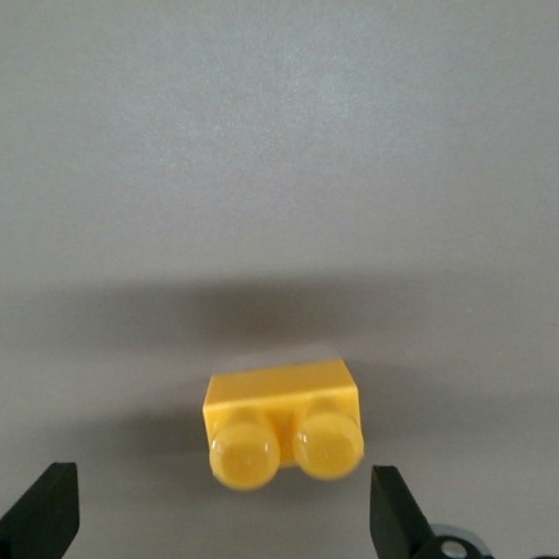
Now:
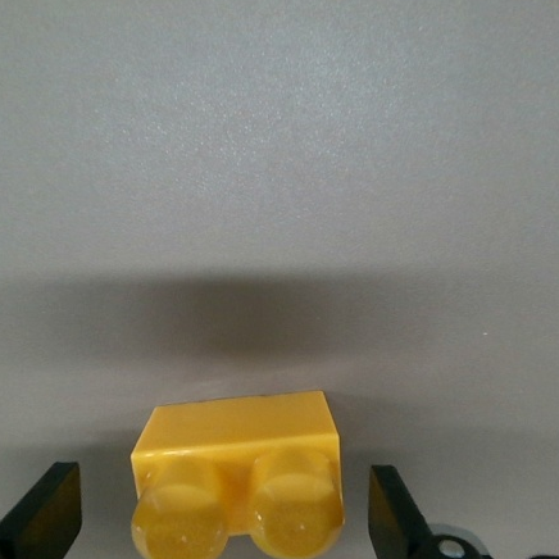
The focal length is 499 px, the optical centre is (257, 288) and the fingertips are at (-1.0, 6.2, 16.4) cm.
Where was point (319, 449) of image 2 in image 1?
[343, 399]
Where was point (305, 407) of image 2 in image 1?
[330, 370]
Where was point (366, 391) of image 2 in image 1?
[377, 358]
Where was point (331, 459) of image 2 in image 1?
[352, 406]
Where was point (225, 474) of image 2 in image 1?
[274, 418]
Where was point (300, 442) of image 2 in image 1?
[328, 395]
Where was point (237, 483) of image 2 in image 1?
[283, 426]
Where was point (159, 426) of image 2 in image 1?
[219, 387]
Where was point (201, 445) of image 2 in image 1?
[254, 398]
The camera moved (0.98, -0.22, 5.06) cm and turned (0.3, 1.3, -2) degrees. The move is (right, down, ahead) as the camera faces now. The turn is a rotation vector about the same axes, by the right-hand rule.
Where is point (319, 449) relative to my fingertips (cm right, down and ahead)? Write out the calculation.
In image 1: (343, 399)
Lens distortion: small
With the camera's turn undone = (343, 399) rotated by (-0.3, -1.3, 2) degrees = (328, 404)
Disparity in y = 404 - 449 = -45 px
Pixels from centre = 404 - 288 = 116 px
Depth = (focal length · move down - pixels from centre · move ahead) / disparity = (499 · (-0.22) - 116 · 5.06) / (-45) = (-109.78 - 586.96) / (-45) = -696.74 / (-45) = 15.5 cm
Right of the camera = (x - centre x) · depth / focal length = (319 - 257) · 15.5 / 499 = 1.9 cm
Down from the camera = (y - centre y) · depth / focal length = (449 - 288) · 15.5 / 499 = 5.0 cm
From the fingertips = (right, down, depth) - fingertips = (1.9, 5.0, 15.5) - (-1.0, 6.2, 16.4) = (2.9, -1.2, -0.9) cm
Would the fingertips close on that exact spot? maybe
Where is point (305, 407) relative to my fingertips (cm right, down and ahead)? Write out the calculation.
In image 1: (330, 370)
Lens distortion: small
With the camera's turn undone = (330, 370) rotated by (-0.3, -1.3, 2) degrees = (316, 375)
Disparity in y = 375 - 407 = -32 px
Pixels from centre = 375 - 288 = 87 px
Depth = (focal length · move down - pixels from centre · move ahead) / disparity = (499 · (-0.22) - 87 · 5.06) / (-32) = (-109.78 - 440.22) / (-32) = -550 / (-32) = 17.2 cm
Right of the camera = (x - centre x) · depth / focal length = (305 - 257) · 17.2 / 499 = 1.7 cm
Down from the camera = (y - centre y) · depth / focal length = (407 - 288) · 17.2 / 499 = 4.1 cm
From the fingertips = (right, down, depth) - fingertips = (1.7, 4.1, 17.2) - (-1.0, 6.2, 16.4) = (2.7, -2.1, 0.8) cm
Would the fingertips close on that exact spot? no
